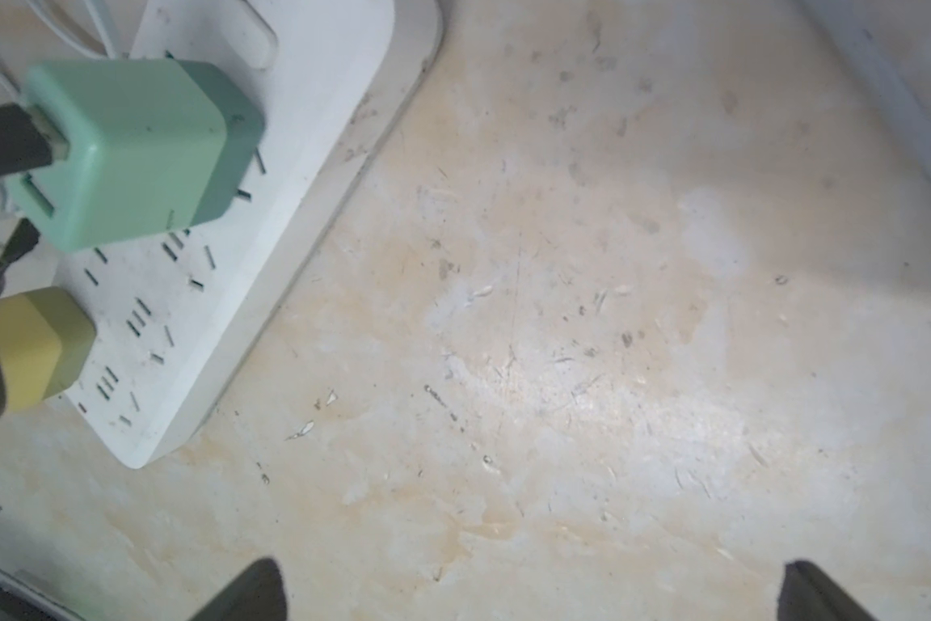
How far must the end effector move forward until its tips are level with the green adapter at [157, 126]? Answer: about 6.7cm
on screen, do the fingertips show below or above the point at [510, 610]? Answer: above
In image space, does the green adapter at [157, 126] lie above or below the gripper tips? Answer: above
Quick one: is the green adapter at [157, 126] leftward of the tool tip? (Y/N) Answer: Y
